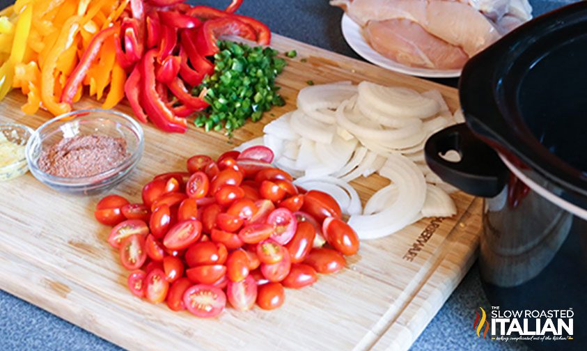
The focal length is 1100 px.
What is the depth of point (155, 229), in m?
1.05
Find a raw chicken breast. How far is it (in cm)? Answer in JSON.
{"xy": [413, 45], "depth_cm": 127.9}
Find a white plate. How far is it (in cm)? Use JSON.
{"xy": [383, 60], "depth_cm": 129.0}
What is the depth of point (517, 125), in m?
0.87
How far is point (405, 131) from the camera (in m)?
1.14
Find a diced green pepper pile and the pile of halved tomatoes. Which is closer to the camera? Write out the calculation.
Diced green pepper pile: at (239, 86), depth ≈ 121.4 cm
Pile of halved tomatoes: at (226, 234), depth ≈ 102.1 cm
Comparison: 102.1 < 121.4
Closer: pile of halved tomatoes
